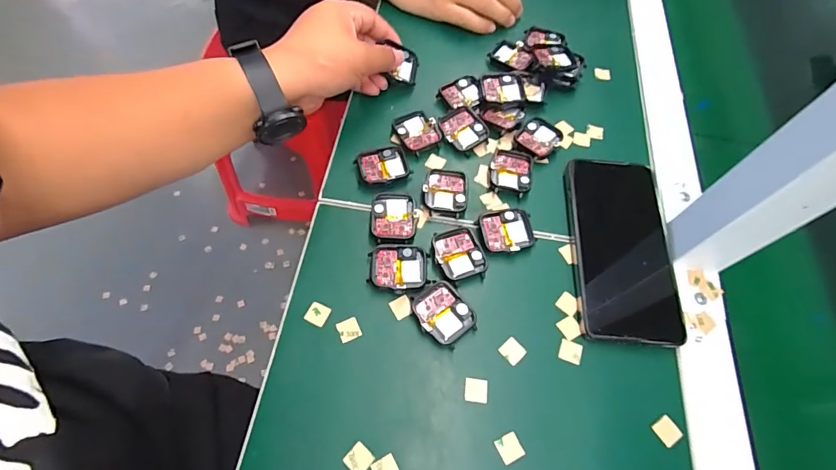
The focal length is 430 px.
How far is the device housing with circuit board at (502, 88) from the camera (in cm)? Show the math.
Endpoints: (481, 88), (522, 88)
Actual span ~ 4.1 cm
Span in pixels = 522 - 481 = 41 px
Depth = focal length * actual span / span in pixels = 430 * 4.1 / 41 = 43.0 cm
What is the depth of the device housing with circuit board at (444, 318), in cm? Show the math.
Endpoints: (423, 290), (462, 336)
Actual span ~ 4.6 cm
Span in pixels = sqrt((462 - 423)**2 + (336 - 290)**2) = 60 px
Depth = focal length * actual span / span in pixels = 430 * 4.6 / 60 = 33.0 cm
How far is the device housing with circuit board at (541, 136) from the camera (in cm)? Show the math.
Endpoints: (522, 125), (556, 149)
Actual span ~ 4.0 cm
Span in pixels = sqrt((556 - 522)**2 + (149 - 125)**2) = 42 px
Depth = focal length * actual span / span in pixels = 430 * 4.0 / 42 = 41.0 cm
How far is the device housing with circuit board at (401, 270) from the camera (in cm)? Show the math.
Endpoints: (369, 268), (427, 268)
Actual span ~ 4.5 cm
Span in pixels = 427 - 369 = 58 px
Depth = focal length * actual span / span in pixels = 430 * 4.5 / 58 = 33.4 cm
